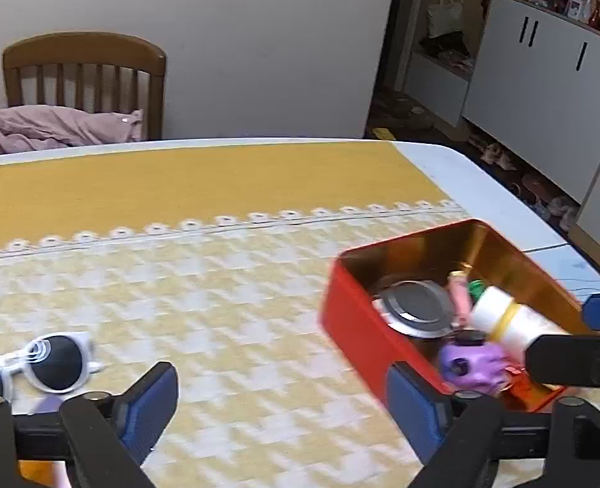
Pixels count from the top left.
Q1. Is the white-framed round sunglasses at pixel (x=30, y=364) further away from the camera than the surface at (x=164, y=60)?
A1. No.

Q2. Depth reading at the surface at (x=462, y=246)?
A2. 454mm.

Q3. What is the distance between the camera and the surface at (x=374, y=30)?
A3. 1335mm.

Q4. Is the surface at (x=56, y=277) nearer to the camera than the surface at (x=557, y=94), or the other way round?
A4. The surface at (x=56, y=277).

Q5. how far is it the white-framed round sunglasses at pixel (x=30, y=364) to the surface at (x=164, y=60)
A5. 834mm.

